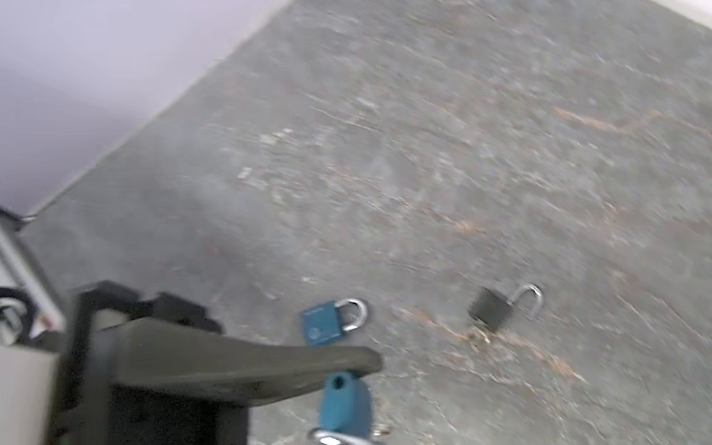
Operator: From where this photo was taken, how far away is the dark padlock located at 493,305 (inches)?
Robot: About 17.2 in
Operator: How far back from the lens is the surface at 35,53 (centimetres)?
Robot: About 64.1 cm
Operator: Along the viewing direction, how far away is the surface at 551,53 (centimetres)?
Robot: About 57.0 cm
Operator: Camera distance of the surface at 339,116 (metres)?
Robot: About 0.620 m
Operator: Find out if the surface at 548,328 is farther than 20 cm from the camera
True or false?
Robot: True
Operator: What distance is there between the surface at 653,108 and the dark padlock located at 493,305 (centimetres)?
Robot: About 27.8 cm
